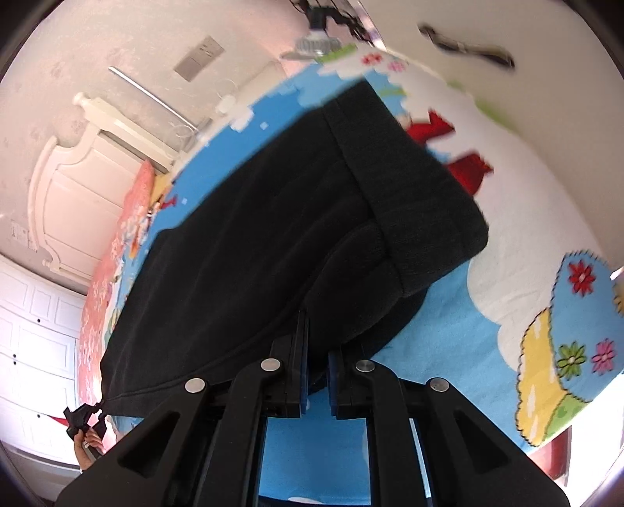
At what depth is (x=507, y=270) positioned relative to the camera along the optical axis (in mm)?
112

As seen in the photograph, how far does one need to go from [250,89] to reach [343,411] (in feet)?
2.594

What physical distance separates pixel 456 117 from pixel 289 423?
0.295 meters

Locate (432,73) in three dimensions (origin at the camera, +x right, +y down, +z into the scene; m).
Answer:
(0.139, -0.218, 0.193)

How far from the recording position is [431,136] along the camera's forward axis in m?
0.170

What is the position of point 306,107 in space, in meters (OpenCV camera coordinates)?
(-0.010, -0.214, 0.291)

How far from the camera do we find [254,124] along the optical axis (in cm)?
35.6

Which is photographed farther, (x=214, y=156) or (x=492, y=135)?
(x=214, y=156)

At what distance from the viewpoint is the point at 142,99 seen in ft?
1.866

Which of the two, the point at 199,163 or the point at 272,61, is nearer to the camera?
the point at 199,163

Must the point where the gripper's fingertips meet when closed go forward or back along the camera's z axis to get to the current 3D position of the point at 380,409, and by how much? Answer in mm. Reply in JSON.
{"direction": "back", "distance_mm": 72}

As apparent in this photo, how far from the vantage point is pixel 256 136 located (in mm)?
332

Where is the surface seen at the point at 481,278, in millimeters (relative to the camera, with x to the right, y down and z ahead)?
(102, 12, 121)

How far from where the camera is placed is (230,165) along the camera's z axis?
1.128ft

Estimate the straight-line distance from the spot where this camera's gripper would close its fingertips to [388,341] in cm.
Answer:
4.9

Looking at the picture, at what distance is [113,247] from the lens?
0.828m

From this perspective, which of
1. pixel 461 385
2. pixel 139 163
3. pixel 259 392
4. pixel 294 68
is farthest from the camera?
pixel 139 163

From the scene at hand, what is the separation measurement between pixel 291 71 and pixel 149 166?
2.153ft

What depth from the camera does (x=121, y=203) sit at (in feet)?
2.874

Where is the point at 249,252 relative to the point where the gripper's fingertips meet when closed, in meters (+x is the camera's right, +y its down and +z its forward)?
(-0.058, -0.043, 0.078)

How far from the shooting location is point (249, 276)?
197mm

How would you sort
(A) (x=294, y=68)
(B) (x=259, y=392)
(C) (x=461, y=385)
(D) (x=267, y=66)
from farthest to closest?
1. (D) (x=267, y=66)
2. (A) (x=294, y=68)
3. (C) (x=461, y=385)
4. (B) (x=259, y=392)

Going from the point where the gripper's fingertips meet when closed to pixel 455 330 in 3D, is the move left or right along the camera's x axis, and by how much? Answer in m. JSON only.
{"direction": "right", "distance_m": 0.083}

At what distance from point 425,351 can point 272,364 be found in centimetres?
9.7

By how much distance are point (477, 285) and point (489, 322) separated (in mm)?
24

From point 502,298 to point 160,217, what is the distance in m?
0.599
